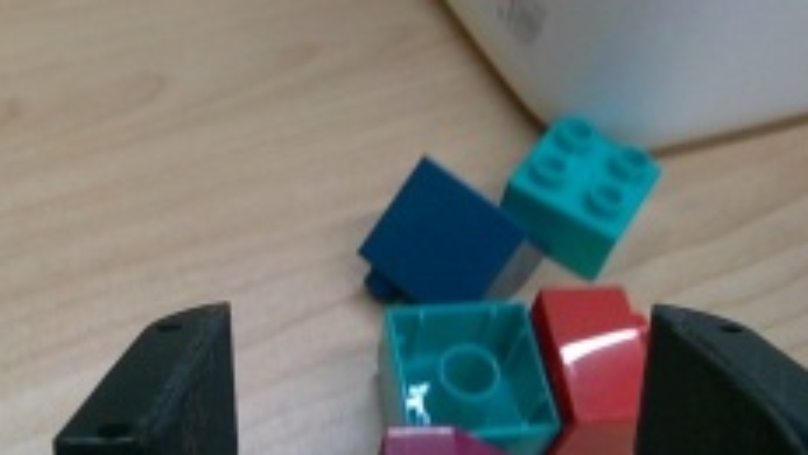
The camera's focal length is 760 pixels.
Operator: In this image, is the blue brick @ <582, 183> narrower than 2.8 inches?
Robot: Yes.
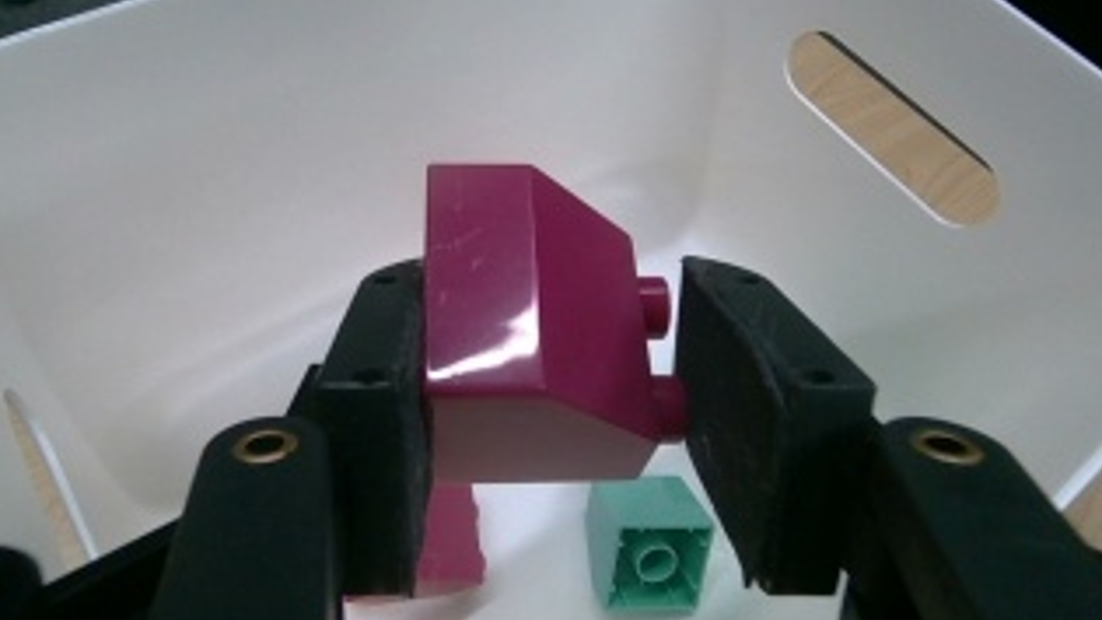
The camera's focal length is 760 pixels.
Operator: In this image, is the green brick @ <648, 527> narrower than 0.6 inches?
Robot: No.
